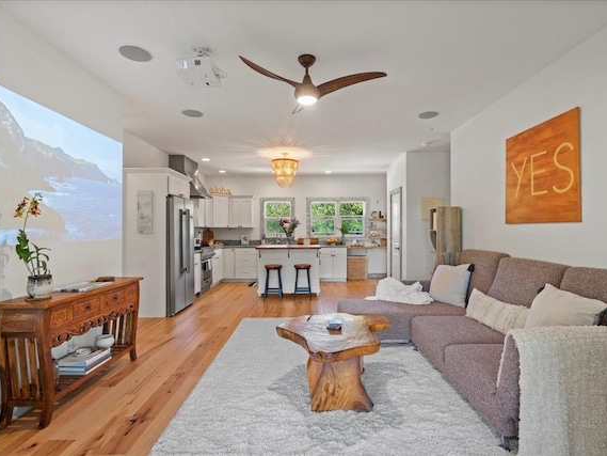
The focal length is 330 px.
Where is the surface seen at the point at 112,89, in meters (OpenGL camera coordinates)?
(-2.01, 1.46, -3.55)

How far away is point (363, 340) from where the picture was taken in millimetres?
2368

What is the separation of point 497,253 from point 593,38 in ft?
6.49

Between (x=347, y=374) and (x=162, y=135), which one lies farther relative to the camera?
(x=162, y=135)

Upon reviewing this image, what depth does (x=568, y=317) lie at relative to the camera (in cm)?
197

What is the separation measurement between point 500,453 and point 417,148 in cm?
517

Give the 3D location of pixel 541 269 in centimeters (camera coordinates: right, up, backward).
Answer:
(195, -34, -267)

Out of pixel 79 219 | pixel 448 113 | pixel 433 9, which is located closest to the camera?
pixel 433 9

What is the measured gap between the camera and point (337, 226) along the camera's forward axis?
9.04 meters

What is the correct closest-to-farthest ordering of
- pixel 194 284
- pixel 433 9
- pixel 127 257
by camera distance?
pixel 433 9
pixel 127 257
pixel 194 284

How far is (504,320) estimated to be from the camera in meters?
2.68

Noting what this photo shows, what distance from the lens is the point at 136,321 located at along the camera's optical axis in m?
3.43

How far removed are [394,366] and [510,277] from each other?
134cm

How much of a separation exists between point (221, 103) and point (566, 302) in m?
3.76

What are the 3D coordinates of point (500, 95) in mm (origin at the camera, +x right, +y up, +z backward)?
(2185, 1463, -3605)

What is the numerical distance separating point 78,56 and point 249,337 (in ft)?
10.7

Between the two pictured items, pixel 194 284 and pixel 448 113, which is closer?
pixel 448 113

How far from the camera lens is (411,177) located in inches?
250

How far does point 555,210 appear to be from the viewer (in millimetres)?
2812

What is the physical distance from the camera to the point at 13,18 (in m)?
2.42

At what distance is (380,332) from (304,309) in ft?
7.16

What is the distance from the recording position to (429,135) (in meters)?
5.20

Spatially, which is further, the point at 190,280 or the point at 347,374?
the point at 190,280
